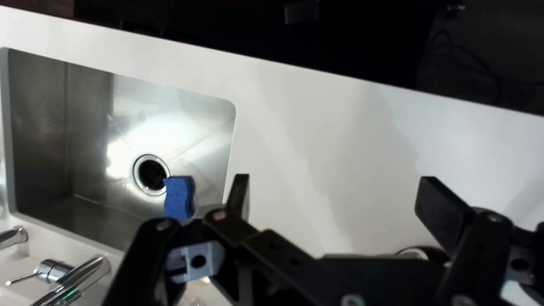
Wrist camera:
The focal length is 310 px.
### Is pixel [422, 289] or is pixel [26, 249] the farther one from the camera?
pixel [26, 249]

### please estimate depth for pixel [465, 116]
18.3 inches

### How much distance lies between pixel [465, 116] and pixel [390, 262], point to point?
17.9 inches

